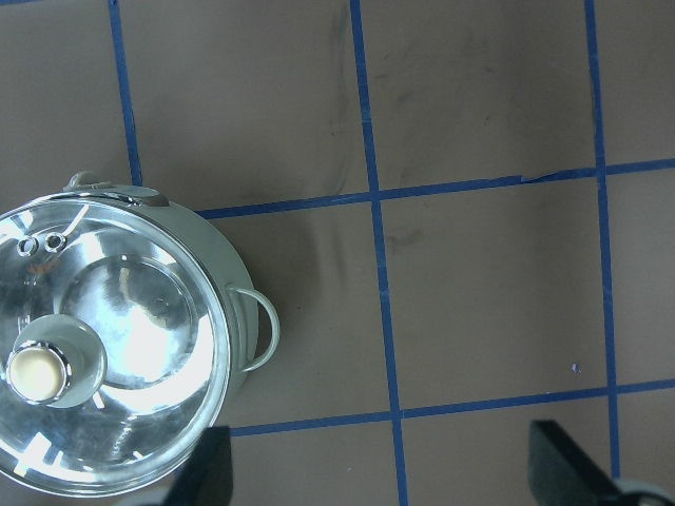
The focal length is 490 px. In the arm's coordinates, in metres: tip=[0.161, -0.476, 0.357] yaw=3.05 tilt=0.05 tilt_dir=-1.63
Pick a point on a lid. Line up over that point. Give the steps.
Lid: pixel (116, 345)
Where the gripper would land: (353, 292)
Gap right in the image ≈ -0.209 m
Gap up in the image ≈ -0.030 m
Image right, in the arm's axes = (cos(yaw), sin(yaw)) = (cos(3.05), sin(3.05)) = (-0.996, 0.091)
Image up, in the arm's axes = (-sin(yaw), cos(yaw)) = (-0.091, -0.996)
Move = gap right × image right + gap up × image up = -0.209 × (-0.996, 0.091) + (-0.030) × (-0.091, -0.996) = (0.211, 0.011) m
Goal = tip + move = (0.161, -0.476) + (0.211, 0.011) = (0.372, -0.465) m
Distance to move = √(0.211² + 0.011²) = 0.211 m
Lined up before the move (within 0.02 m)? 0.211 ≥ 0.02, so no
